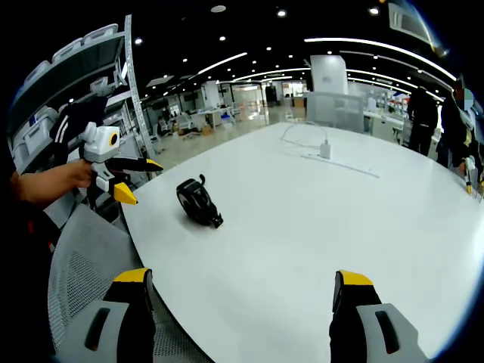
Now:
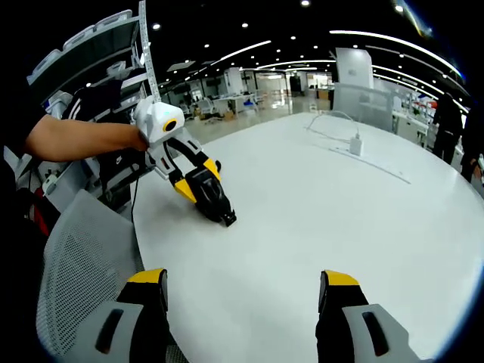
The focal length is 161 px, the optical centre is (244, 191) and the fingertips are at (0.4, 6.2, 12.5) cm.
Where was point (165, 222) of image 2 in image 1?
[160, 229]
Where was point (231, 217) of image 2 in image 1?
[219, 220]
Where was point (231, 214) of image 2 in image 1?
[218, 217]
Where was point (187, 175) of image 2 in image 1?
[178, 187]
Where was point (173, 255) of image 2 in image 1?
[169, 259]
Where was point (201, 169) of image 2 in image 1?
[190, 181]
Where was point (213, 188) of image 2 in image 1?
[202, 196]
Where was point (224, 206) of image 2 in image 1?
[212, 211]
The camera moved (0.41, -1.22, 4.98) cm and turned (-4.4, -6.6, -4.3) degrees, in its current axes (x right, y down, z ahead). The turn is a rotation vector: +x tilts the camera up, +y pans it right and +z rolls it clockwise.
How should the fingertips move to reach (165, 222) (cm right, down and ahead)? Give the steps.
In image 1: (160, 229)
Lens distortion: too large to triangulate
Estimated depth ≈ 29.9 cm
Right of the camera ≈ -16.2 cm
Down from the camera ≈ 6.5 cm
Offset = (right, down, depth) - fingertips = (-16.2, 6.5, 29.9) - (0.4, 6.2, 12.5) = (-16.6, 0.3, 17.4) cm
Would closing now pinch that exact spot? no
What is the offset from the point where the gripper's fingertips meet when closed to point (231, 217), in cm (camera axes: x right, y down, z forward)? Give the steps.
In image 1: (219, 220)
Lens distortion: too large to triangulate
Estimated depth ≈ 26.8 cm
Right of the camera = (x - centre x) * depth / focal length = (231 - 244) * 26.8 / 161 = -2.2 cm
Down from the camera = (y - centre y) * depth / focal length = (217 - 191) * 26.8 / 161 = 4.3 cm
Offset = (right, down, depth) - fingertips = (-2.2, 4.3, 26.8) - (0.4, 6.2, 12.5) = (-2.6, -1.9, 14.3) cm
Would closing now pinch that exact spot? no
